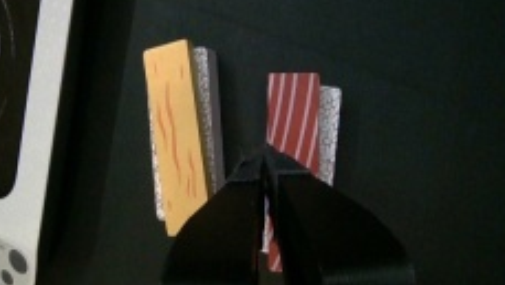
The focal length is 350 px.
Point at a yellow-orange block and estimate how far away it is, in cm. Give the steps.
Position in the image: (168, 74)
Opposite edges: (155, 140), (199, 135)
Span in the image = √((199 - 155)² + (140 - 135)²) = 44 px
Actual span ≈ 2.4 cm
Depth = focal length · actual span / span in the image = 350 · 2.4 / 44 = 19.1 cm
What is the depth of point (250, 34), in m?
0.201
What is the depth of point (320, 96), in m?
0.172
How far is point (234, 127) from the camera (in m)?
0.205
